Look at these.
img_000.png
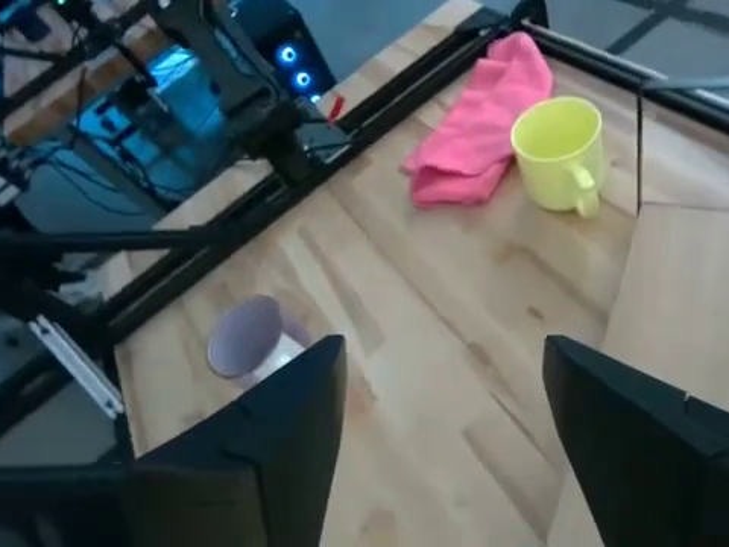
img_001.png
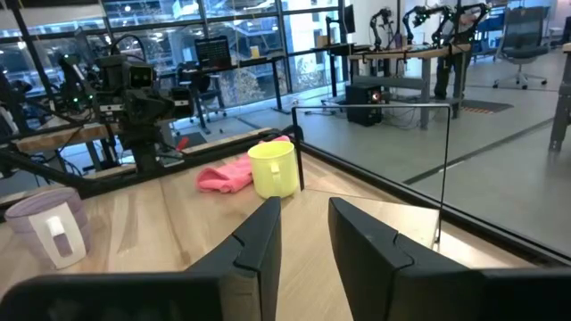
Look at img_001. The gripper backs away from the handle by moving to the right.
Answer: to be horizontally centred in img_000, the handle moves left.
